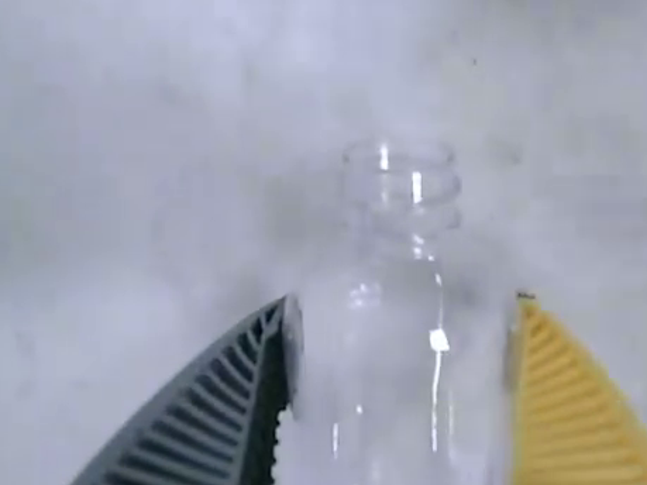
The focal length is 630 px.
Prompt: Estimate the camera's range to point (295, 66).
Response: Point (295, 66) sits about 12.0 cm away.

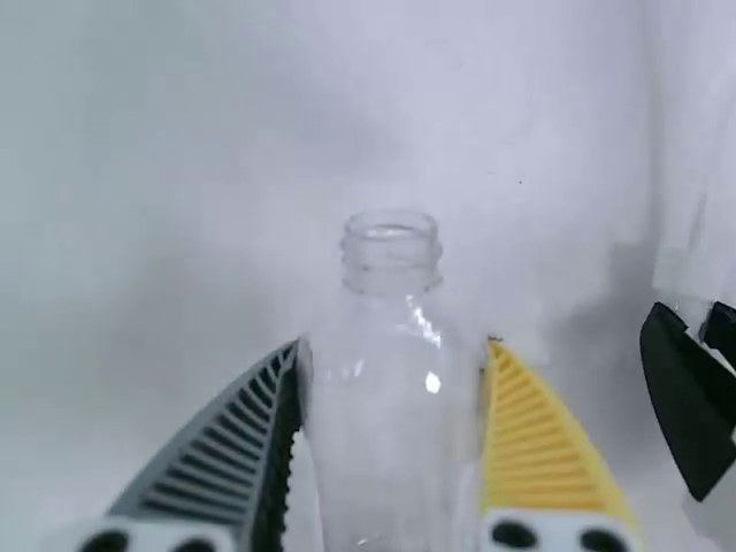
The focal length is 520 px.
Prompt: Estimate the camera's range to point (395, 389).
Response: Point (395, 389) sits about 13.1 cm away.

